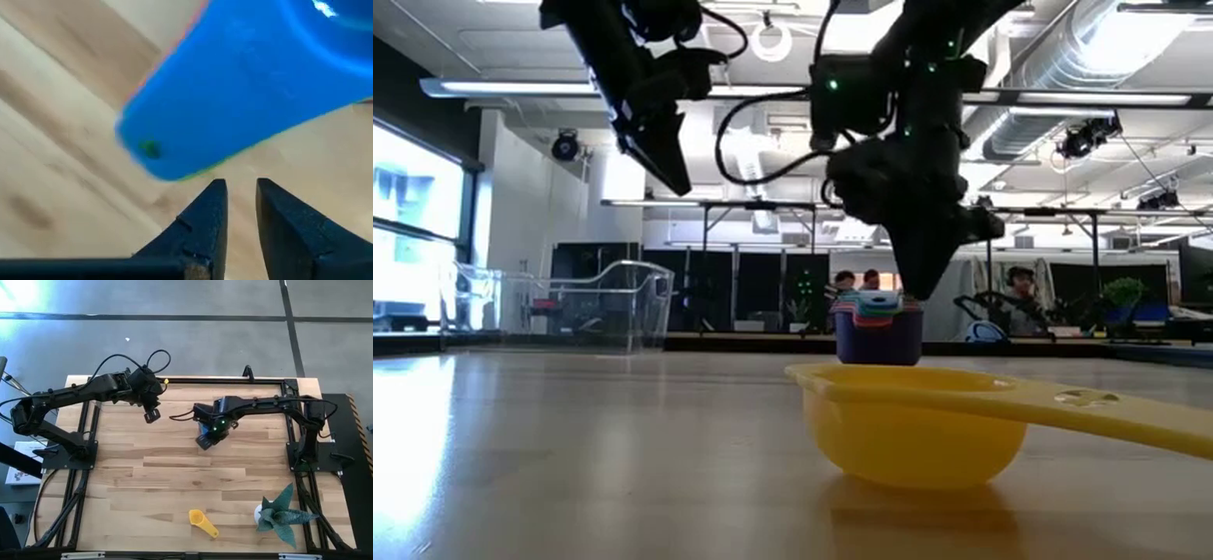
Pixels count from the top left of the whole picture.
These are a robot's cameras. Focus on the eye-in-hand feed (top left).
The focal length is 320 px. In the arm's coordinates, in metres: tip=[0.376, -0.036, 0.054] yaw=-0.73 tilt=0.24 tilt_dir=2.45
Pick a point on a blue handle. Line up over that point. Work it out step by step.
Blue handle: at (160, 146)
Spot straight below the gripper: (263, 131)
Error right in the image ≈ -0.028 m
Error up in the image ≈ 0.015 m, after correcting for the viewing angle (in raw pixels, the point is below the landing spot)
Image right, in the arm's axes = (cos(yaw), sin(yaw)) = (cos(-0.73), sin(-0.73)) = (0.745, -0.667)
Image up, in the arm's axes = (-sin(yaw), cos(yaw)) = (0.667, 0.745)
Move = error right · image right + error up · image up = -0.028 · (0.745, -0.667) + 0.015 · (0.667, 0.745) = (-0.011, 0.030) m
Goal = tip + move = (0.376, -0.036) + (-0.011, 0.030) = (0.365, -0.006) m
Length of the move = √((-0.011)² + 0.030²) = 0.032 m
Lined up before the move (within 0.02 m)? 0.032 ≥ 0.02, so no
